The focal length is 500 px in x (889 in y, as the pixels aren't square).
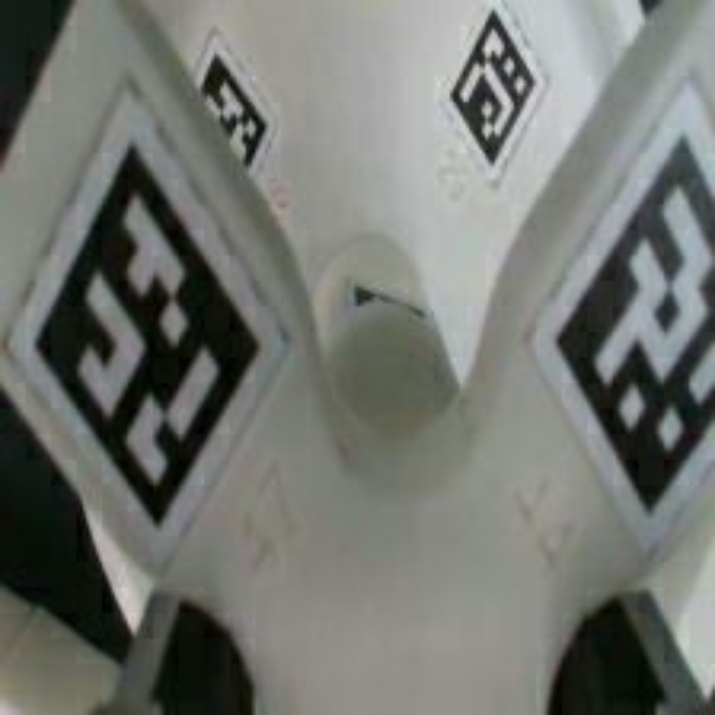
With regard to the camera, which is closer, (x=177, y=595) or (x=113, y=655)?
(x=177, y=595)

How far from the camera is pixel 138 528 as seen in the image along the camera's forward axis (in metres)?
0.066

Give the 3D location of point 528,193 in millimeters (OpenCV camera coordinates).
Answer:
(57, -31, 173)

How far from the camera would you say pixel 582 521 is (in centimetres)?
6.7

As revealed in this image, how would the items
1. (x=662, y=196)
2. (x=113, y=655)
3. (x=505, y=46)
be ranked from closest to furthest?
1. (x=662, y=196)
2. (x=505, y=46)
3. (x=113, y=655)

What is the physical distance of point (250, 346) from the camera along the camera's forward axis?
0.061m

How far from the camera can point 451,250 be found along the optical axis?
0.575 ft

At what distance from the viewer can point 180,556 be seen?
67mm

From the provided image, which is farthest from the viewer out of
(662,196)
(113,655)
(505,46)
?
(113,655)

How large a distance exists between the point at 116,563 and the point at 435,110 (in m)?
0.142

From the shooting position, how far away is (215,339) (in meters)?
0.061

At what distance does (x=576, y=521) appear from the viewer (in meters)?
0.067

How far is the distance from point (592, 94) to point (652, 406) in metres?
0.124

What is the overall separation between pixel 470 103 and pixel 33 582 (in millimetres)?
189

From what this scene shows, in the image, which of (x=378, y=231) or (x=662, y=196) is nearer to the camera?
(x=662, y=196)

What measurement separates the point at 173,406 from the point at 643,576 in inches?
2.49

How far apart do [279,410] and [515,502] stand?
3.1 centimetres

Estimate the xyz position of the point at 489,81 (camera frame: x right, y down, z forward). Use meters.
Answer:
(0.042, -0.050, 0.166)

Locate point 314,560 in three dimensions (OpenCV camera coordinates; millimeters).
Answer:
(-7, 16, 69)

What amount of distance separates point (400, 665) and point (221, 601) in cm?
2.5

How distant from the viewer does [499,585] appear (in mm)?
69

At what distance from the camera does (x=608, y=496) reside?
6.6 cm

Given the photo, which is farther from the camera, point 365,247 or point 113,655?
point 113,655
